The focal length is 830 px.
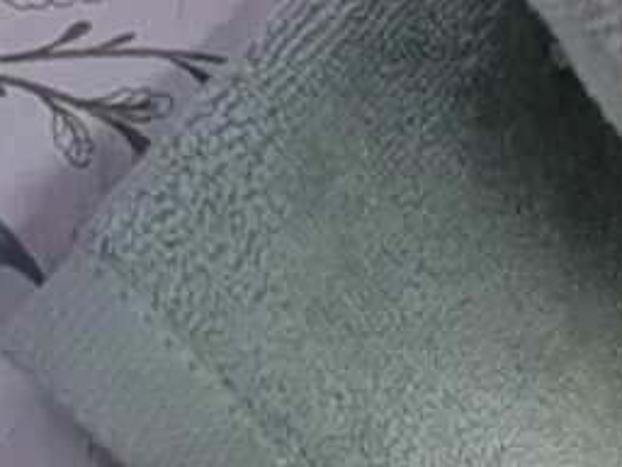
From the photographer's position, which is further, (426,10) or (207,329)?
(426,10)

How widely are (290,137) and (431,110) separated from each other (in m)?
0.023

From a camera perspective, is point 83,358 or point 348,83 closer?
point 83,358

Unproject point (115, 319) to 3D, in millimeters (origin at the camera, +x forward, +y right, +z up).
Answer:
(87, -21, -9)

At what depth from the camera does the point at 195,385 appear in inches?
3.57

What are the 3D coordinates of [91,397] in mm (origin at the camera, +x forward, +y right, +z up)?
(83, -23, -17)

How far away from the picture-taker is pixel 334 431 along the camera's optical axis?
10.1 centimetres

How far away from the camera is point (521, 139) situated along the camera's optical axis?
12.0 centimetres

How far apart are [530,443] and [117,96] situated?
75mm

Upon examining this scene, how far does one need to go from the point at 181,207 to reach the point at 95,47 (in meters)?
0.028

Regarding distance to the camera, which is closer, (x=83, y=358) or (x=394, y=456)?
(x=83, y=358)

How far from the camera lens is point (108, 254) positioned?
0.088m

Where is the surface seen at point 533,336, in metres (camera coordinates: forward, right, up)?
(0.117, 0.033, -0.015)

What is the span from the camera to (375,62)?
0.359 ft

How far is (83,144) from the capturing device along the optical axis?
0.102m

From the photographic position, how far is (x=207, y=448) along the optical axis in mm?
90

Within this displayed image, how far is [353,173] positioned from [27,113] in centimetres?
4.2

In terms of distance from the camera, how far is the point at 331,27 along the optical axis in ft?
0.348

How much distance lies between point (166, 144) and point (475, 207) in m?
0.045

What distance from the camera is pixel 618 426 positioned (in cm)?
12.2

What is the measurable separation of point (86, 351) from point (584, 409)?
0.249 feet
